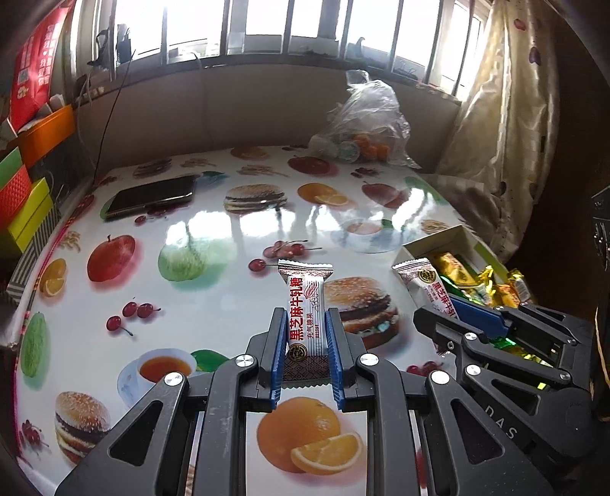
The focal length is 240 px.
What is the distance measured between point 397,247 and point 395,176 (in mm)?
231

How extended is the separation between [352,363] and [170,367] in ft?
0.543

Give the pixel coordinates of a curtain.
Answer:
[496,134]

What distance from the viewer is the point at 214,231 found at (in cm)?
27.9

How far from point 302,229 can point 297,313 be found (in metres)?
0.191

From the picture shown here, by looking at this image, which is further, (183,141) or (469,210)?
(469,210)

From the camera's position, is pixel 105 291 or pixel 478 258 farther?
pixel 478 258

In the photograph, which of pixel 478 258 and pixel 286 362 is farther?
pixel 478 258

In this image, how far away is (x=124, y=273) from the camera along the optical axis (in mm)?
218

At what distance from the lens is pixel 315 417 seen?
150 millimetres

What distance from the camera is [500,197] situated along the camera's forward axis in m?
0.487

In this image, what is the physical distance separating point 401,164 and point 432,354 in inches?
15.77

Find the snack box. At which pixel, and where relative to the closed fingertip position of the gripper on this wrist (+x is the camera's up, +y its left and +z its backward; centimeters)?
(458, 244), offset (5.2, -23.7, -17.2)

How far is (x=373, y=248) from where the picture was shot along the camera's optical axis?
286mm

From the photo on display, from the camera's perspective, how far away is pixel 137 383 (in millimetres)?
143

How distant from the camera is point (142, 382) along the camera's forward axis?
0.145 meters

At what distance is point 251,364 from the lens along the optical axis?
7.6 cm

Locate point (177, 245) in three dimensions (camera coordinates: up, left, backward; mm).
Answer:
(13, 153, -256)

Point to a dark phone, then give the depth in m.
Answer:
(153, 195), 0.312 m

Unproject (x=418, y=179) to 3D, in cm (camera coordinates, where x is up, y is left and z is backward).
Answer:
(17.0, -25.4, -45.4)

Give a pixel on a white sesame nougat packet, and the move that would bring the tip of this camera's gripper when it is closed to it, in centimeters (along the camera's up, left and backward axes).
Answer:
(305, 301), offset (1.1, -0.2, 1.1)
